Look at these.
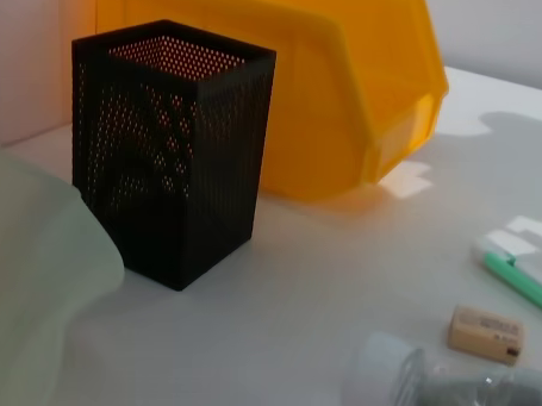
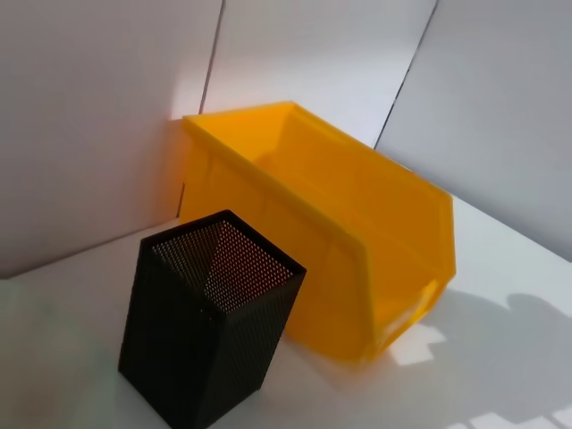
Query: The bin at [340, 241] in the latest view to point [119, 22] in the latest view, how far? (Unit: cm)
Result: 20.2 centimeters
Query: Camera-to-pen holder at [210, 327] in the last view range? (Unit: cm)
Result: 29.2 centimeters
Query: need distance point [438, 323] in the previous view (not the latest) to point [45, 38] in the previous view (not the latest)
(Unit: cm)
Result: 30.5 centimeters
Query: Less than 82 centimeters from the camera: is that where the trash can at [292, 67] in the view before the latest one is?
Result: yes
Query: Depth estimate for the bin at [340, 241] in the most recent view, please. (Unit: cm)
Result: 36.5 centimeters
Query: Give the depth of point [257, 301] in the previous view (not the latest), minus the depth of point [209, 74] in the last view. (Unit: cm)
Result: -9.1 centimeters
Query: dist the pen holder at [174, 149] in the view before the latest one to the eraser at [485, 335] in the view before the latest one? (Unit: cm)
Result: 16.7 centimeters
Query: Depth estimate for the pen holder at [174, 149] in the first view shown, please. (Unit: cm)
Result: 32.8 centimeters
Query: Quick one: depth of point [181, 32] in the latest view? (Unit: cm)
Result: 39.9 centimeters
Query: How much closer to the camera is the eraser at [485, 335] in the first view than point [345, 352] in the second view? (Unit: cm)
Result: 5.8 centimeters
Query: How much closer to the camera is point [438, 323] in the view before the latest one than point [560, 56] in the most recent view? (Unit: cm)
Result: 29.4 centimeters
